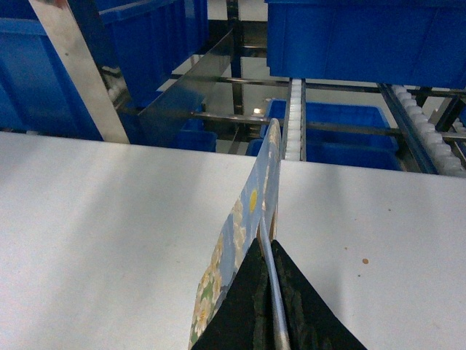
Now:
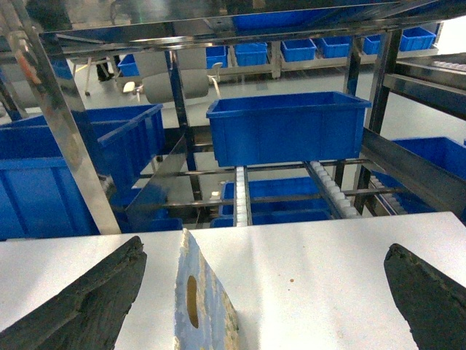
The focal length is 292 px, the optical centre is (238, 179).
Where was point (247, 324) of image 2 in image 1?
hidden
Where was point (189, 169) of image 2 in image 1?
[233, 75]
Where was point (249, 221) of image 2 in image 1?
[302, 151]
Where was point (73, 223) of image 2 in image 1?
[78, 119]
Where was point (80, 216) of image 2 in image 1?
[85, 112]
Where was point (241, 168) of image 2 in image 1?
[298, 82]
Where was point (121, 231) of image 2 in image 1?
[130, 141]
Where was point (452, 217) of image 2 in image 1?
out of view
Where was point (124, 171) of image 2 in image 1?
[150, 64]
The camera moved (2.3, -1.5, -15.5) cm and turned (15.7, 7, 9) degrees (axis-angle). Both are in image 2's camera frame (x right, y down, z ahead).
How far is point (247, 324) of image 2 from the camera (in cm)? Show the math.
In image 1: hidden, so can't triangulate
Depth ≈ 34.7 cm
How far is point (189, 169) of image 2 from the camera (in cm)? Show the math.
In image 1: (233, 75)
Lens distortion: small
Corrected for the turn = (233, 75) rotated by (-15.7, -7, -9) degrees = (189, 163)
Disparity in y = 163 - 169 = -6 px, too small to triangulate
Depth ≈ 121.2 cm
